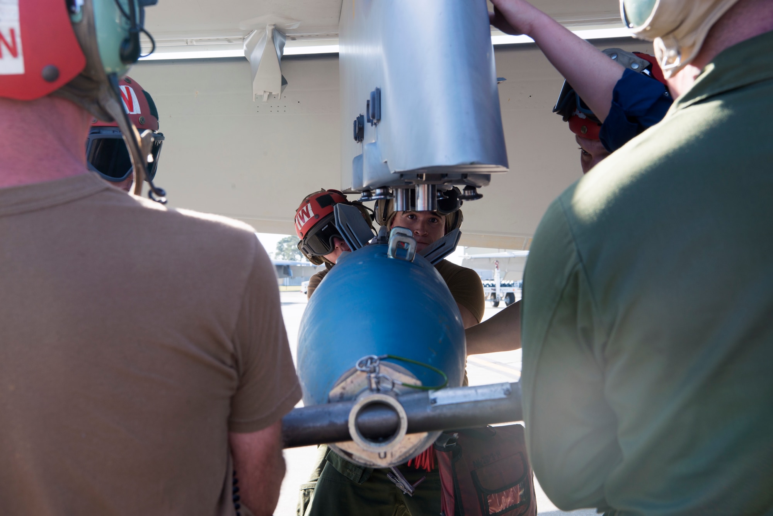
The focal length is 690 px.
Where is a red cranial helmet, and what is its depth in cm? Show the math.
Pixel: (581, 109)
Opposite edges: (564, 121), (649, 55)
Size in the image = √((649 − 564)² + (121 − 55)²) = 108 px
Actual size ≈ 26.1 cm
Distance from the camera = focal length × actual size / size in the image = 690 × 26.1 / 108 = 166.8 cm
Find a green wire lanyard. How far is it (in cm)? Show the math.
Pixel: (422, 365)
Opposite edges: (379, 356), (445, 385)
Size in the image = √((445 − 379)² + (385 − 356)²) = 72 px
Actual size ≈ 12.4 cm
Distance from the camera = focal length × actual size / size in the image = 690 × 12.4 / 72 = 118.8 cm
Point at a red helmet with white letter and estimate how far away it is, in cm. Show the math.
Pixel: (112, 140)
Opposite edges: (104, 178), (144, 90)
Size in the image = √((144 − 104)² + (178 − 90)²) = 97 px
Actual size ≈ 24.3 cm
Distance from the camera = focal length × actual size / size in the image = 690 × 24.3 / 97 = 172.9 cm
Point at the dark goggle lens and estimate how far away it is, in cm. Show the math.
Pixel: (118, 156)
Opposite edges: (85, 155), (159, 157)
Size in the image = √((159 − 85)² + (157 − 155)²) = 74 px
Actual size ≈ 18.3 cm
Distance from the camera = focal length × actual size / size in the image = 690 × 18.3 / 74 = 170.6 cm
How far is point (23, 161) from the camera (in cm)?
92.8
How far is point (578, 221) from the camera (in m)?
0.953
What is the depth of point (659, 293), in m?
0.902
